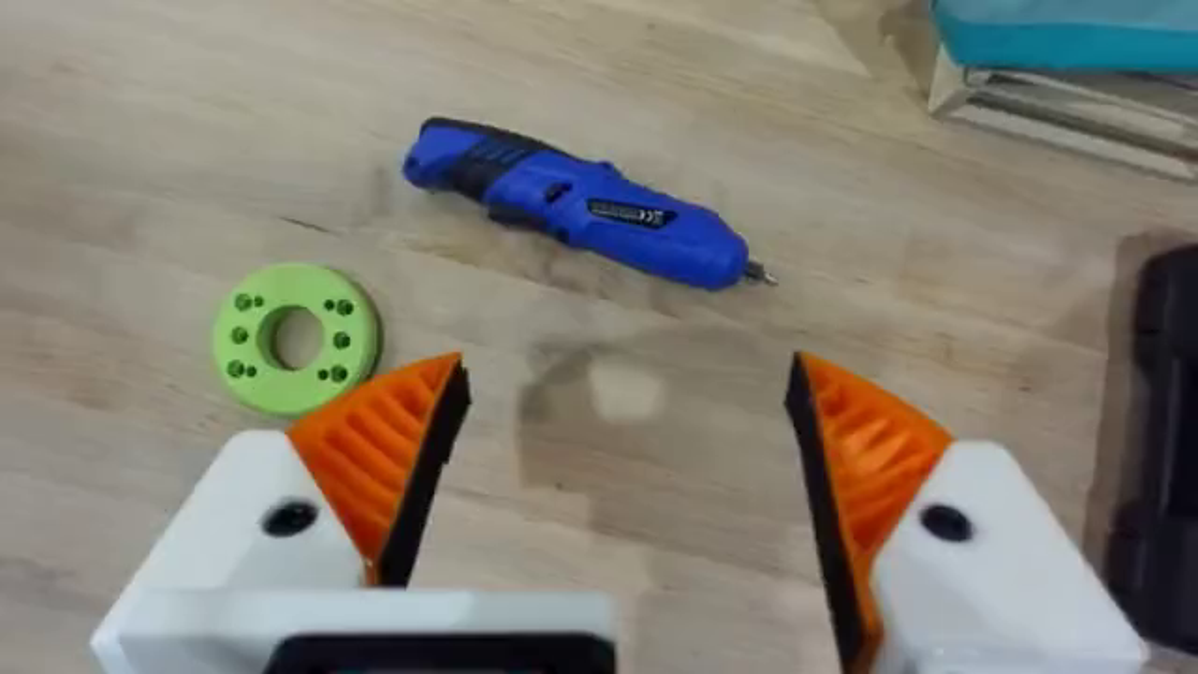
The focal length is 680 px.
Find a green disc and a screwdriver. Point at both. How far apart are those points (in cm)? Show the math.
Green disc: at (285, 392), depth ≈ 39.0 cm
Screwdriver: at (555, 193), depth ≈ 36.4 cm
Difference in the image plane ≈ 19.0 cm
Depth difference = 39.0 - 36.4 = 2.6 cm
Straight-line distance = √(difference in the image plane² + depth difference²) = √(19.0² + 2.6²) = 19.2 cm
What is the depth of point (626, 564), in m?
0.412
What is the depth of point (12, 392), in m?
0.404
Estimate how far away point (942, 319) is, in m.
0.430
